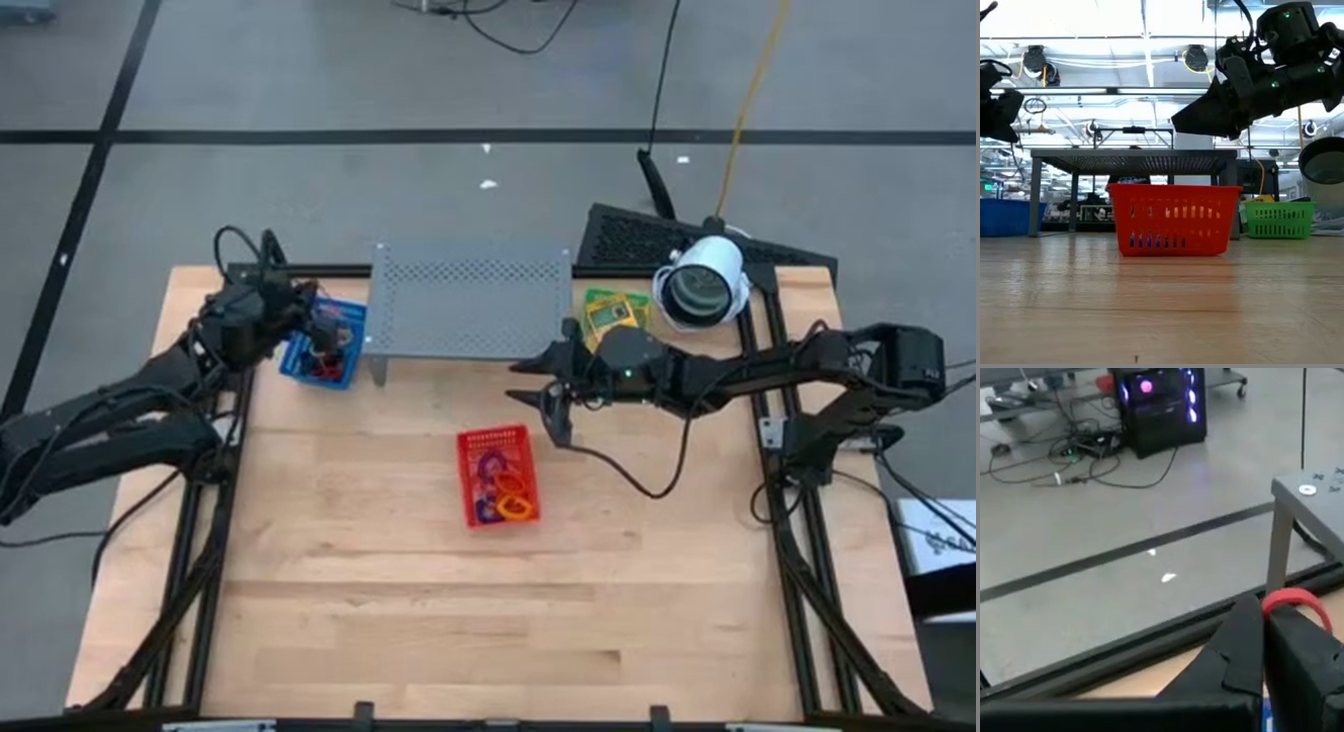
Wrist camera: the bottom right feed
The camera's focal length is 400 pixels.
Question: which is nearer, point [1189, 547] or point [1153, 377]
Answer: Point [1189, 547] is closest.

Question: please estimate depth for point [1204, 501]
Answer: It's roughly 193cm from the lens.

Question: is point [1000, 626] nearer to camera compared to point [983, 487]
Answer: Yes

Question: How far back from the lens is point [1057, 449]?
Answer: Approximately 249cm.

